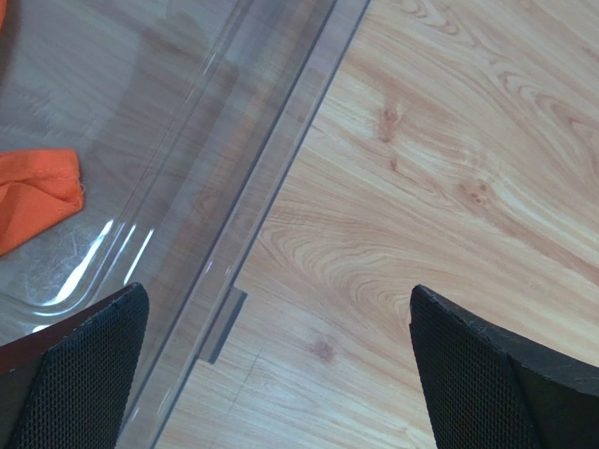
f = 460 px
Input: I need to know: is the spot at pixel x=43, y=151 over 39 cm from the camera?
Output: nope
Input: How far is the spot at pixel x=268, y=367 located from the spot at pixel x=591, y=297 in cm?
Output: 27.7 cm
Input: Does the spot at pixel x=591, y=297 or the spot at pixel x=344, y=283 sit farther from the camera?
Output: Looks like the spot at pixel x=591, y=297.
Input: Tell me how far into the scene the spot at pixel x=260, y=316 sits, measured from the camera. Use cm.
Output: Maybe 29.4 cm.
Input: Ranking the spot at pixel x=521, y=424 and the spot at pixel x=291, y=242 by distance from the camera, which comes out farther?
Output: The spot at pixel x=291, y=242 is farther.
